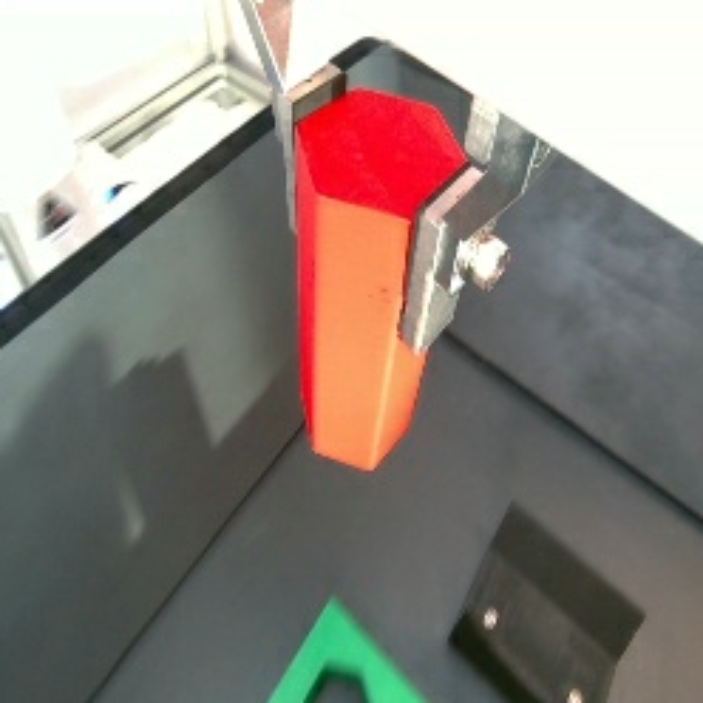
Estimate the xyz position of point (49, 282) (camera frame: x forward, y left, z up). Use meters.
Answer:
(0.370, 0.260, 0.045)

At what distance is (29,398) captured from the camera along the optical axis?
0.330 meters

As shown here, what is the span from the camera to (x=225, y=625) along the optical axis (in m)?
0.387

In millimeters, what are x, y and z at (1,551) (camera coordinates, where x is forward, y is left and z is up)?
(318, 261, -112)

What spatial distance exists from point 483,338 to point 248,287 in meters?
0.273

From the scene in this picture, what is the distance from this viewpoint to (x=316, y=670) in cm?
32.9

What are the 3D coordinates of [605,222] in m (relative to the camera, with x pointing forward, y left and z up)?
(0.474, -0.268, 0.102)

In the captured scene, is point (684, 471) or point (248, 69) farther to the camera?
point (248, 69)

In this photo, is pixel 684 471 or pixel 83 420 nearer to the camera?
pixel 83 420

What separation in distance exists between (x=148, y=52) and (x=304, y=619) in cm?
84.1

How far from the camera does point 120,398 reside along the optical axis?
36.9 centimetres

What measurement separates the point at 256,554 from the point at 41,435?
198 mm

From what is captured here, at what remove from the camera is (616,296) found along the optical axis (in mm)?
468

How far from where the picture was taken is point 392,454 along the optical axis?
47.2cm

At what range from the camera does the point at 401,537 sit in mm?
431

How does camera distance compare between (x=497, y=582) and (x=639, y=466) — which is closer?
(x=497, y=582)

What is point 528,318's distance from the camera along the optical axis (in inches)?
19.82

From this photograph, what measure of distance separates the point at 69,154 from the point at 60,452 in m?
0.270

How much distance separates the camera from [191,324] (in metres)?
0.406

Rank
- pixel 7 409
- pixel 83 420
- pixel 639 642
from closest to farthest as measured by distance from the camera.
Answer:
pixel 7 409
pixel 83 420
pixel 639 642

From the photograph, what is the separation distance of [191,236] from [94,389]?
131 mm

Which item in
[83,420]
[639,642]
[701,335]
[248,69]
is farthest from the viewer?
[248,69]

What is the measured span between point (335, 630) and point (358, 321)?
0.890ft
